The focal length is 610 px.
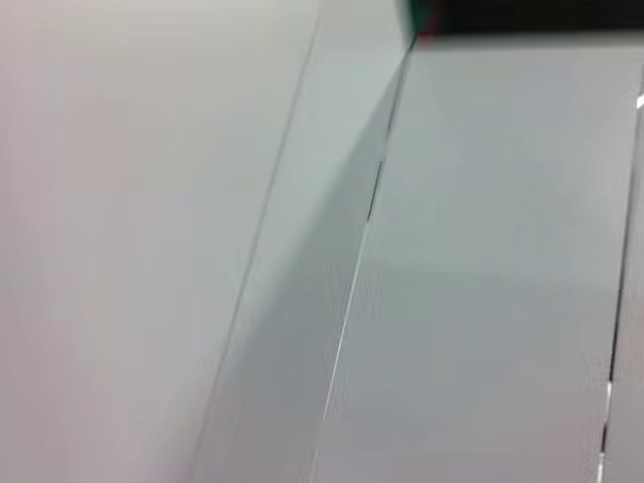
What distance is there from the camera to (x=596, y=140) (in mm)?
954

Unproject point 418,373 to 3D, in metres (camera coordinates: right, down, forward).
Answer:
(0.155, 0.195, 0.932)

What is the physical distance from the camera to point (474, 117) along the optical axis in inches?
40.40

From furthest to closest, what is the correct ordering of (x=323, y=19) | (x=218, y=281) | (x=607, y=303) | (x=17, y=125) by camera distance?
(x=607, y=303) → (x=323, y=19) → (x=218, y=281) → (x=17, y=125)

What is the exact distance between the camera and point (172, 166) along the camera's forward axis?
50.7 cm

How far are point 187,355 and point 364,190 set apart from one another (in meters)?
0.51

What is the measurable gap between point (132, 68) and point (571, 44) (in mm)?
822

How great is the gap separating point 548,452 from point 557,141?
0.47 meters

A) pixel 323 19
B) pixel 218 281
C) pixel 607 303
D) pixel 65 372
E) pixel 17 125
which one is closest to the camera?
pixel 17 125

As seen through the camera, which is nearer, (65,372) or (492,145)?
(65,372)

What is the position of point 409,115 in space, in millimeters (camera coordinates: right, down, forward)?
(162, -226, 1063)

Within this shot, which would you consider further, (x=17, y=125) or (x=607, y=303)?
(x=607, y=303)

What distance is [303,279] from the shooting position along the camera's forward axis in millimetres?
812

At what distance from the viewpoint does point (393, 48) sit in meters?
1.03

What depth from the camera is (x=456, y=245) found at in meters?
0.97

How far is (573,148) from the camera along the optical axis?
37.92 inches

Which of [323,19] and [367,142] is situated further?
[367,142]

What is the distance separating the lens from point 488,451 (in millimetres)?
875

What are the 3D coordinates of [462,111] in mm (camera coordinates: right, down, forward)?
(247, -226, 1037)

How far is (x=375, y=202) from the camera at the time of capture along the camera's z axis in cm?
103.7

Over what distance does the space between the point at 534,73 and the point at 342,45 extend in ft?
1.26

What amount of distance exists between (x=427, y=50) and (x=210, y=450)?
78.3cm

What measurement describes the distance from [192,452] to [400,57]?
2.491 ft
